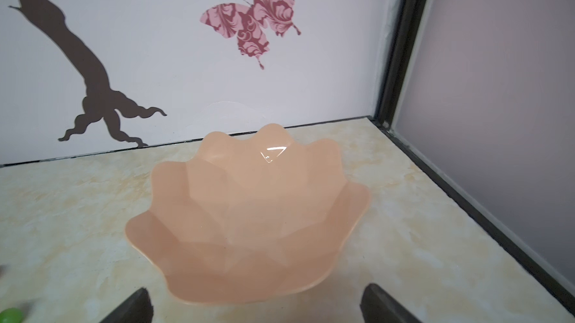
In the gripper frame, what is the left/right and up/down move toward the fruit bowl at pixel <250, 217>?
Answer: 0.5 inches left, 3.7 inches down
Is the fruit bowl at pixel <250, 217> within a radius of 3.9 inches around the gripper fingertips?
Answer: No
